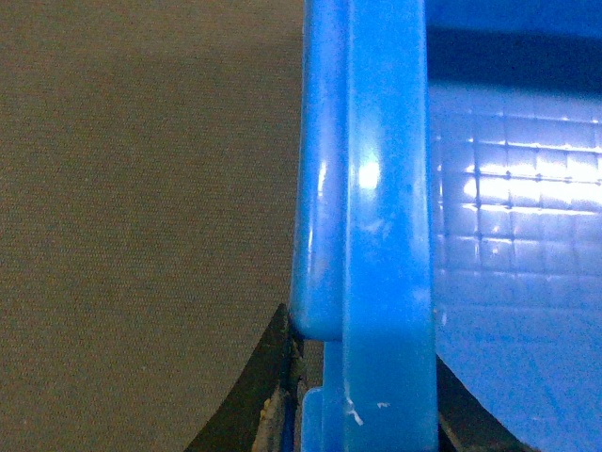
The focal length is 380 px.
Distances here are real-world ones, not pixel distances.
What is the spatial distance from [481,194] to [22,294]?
279 millimetres

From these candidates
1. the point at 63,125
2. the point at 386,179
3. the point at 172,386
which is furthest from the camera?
the point at 63,125

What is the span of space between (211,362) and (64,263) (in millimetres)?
103

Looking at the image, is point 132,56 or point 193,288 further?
point 132,56

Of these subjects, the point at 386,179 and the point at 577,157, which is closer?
the point at 386,179

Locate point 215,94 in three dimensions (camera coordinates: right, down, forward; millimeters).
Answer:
(-62, -93, 251)

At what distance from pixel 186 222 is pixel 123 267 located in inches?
1.74

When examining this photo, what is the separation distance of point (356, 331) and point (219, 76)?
0.780 ft

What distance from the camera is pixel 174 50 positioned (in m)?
0.258

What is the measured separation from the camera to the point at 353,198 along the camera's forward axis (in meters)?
0.066

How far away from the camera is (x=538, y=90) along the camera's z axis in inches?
10.16

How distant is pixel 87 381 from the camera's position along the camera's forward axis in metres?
0.206

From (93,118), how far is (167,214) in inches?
3.22

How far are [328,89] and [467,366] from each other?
0.640 feet

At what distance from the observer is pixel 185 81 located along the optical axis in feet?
0.827

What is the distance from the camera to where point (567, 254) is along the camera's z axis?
0.233 metres

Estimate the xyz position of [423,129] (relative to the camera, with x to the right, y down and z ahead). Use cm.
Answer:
(2.0, -1.9, 6.8)

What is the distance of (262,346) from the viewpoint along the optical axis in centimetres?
7.9

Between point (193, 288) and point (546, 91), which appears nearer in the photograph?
point (193, 288)

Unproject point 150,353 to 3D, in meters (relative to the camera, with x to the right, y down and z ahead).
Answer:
(-0.088, 0.066, 0.211)

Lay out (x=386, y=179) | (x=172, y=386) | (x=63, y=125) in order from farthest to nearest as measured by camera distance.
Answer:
(x=63, y=125) > (x=172, y=386) > (x=386, y=179)

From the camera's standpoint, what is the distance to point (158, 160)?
0.238m

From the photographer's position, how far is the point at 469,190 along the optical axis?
241 millimetres
